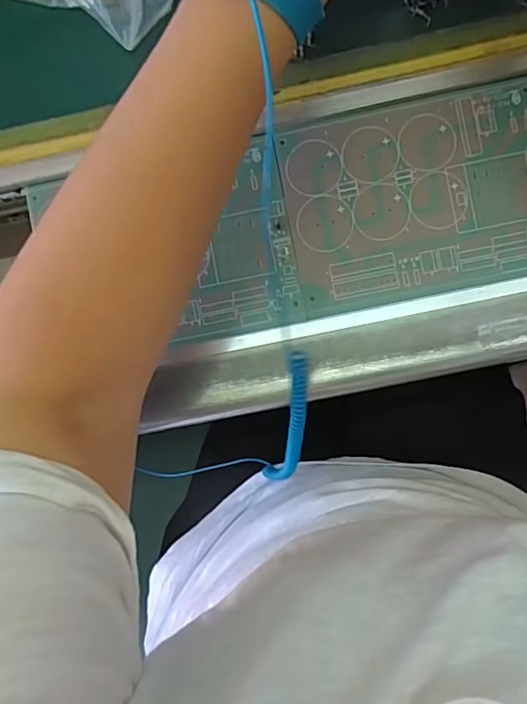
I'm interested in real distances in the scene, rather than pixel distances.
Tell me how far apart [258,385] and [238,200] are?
0.403 ft

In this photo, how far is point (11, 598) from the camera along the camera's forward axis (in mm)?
180

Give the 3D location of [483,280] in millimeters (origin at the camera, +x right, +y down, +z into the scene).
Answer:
(139, -44, 319)

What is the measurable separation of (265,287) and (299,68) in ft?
0.461

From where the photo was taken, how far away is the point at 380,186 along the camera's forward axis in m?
0.339

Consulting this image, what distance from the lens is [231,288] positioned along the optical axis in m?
0.350

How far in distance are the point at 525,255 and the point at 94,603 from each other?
0.302 m

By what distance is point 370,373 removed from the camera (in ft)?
1.048

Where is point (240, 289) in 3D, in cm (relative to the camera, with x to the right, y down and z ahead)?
(-1.4, -4.0, 34.9)

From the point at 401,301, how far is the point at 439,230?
0.053 metres

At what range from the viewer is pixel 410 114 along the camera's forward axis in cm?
34.0

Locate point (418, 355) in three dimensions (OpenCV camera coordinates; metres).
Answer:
(0.096, 0.002, 0.315)

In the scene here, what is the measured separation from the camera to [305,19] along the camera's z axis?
252 mm

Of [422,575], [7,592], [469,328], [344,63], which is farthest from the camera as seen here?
[344,63]

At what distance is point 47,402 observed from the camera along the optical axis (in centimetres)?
24.6

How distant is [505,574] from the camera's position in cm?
25.6

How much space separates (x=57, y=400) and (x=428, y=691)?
0.672ft

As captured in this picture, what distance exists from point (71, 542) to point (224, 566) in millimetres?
224

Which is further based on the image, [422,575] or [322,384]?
[322,384]

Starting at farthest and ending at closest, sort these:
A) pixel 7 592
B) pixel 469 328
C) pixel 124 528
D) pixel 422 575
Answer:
pixel 469 328 > pixel 422 575 > pixel 124 528 > pixel 7 592

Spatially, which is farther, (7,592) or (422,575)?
(422,575)

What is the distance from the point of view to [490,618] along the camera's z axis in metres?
0.245

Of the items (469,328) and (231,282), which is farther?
(231,282)
